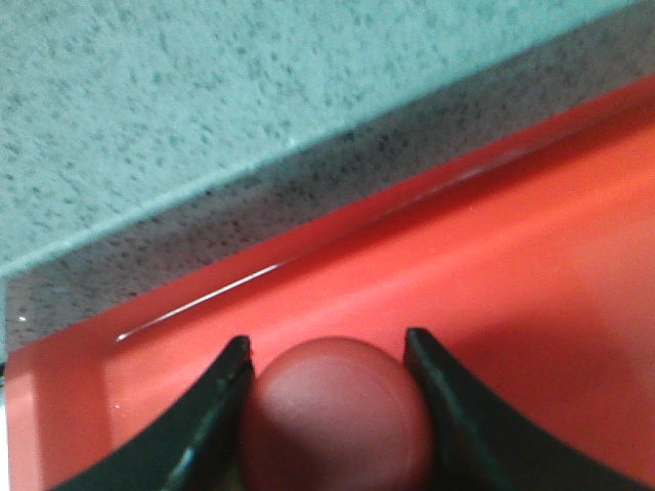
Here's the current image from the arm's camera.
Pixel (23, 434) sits 7.3 inches from the camera.
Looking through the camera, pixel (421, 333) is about 4.5 inches away.
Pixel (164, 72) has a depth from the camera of 5.9 inches.
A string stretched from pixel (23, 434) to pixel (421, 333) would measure 6.3 inches.
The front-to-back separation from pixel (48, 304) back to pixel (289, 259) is 2.2 inches.
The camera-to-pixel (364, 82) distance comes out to 5.1 inches.
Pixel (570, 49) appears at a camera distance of 5.2 inches.
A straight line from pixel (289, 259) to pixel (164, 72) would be 3.5 inches long.
